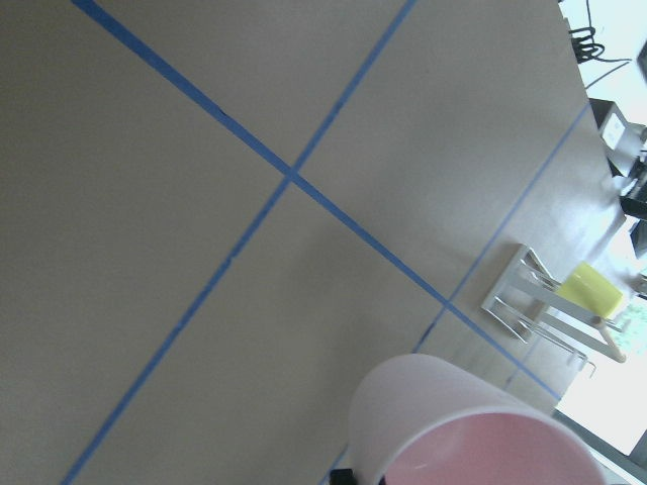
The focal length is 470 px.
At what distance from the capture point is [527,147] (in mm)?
856

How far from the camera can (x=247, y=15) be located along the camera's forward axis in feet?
1.415

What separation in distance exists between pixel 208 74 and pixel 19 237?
0.703ft

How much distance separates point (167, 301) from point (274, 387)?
0.856ft

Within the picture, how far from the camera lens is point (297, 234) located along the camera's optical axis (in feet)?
1.984

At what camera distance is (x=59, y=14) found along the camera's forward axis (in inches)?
13.24

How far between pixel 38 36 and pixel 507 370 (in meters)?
1.057

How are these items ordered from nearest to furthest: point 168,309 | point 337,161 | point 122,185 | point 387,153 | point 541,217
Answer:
point 122,185 → point 168,309 → point 337,161 → point 387,153 → point 541,217

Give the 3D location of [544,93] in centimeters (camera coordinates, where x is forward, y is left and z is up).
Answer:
(84.7, -39.7, 27.4)

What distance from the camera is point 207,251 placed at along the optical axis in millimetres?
521

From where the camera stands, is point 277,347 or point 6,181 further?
point 277,347

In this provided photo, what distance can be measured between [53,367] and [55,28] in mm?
308

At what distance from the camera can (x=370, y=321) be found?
0.778 metres

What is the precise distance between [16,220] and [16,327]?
104mm

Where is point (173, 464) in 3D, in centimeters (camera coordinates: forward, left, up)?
(62.8, 20.2, -29.3)

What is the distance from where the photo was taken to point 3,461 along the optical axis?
46.8 cm

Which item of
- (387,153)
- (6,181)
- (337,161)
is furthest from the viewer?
(387,153)

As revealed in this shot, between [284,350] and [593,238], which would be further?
[593,238]

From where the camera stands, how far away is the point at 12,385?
1.435 feet

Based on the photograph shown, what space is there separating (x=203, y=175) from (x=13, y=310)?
0.681 ft

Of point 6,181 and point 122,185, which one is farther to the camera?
point 122,185

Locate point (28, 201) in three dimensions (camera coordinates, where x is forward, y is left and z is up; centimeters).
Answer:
(37.9, 23.8, 3.5)

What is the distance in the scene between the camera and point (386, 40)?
1.838 ft
